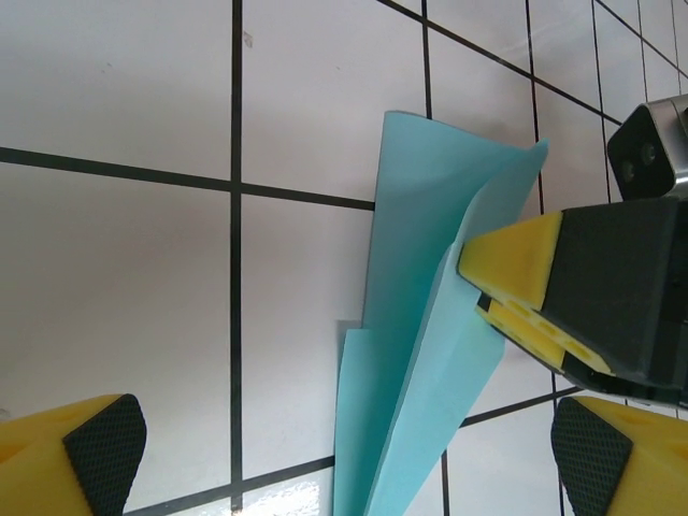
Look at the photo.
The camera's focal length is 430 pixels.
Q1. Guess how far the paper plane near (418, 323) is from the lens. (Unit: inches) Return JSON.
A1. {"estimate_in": 7.5}

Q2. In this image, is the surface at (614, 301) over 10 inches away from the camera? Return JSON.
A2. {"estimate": false}

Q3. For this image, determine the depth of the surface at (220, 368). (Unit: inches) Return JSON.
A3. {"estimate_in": 5.4}

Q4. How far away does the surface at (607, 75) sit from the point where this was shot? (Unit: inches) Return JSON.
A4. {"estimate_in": 13.6}

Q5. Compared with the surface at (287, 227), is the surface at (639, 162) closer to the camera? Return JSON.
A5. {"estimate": false}

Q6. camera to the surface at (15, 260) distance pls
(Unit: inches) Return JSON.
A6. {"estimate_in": 4.3}

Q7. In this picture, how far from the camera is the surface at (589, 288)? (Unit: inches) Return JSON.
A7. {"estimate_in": 5.1}

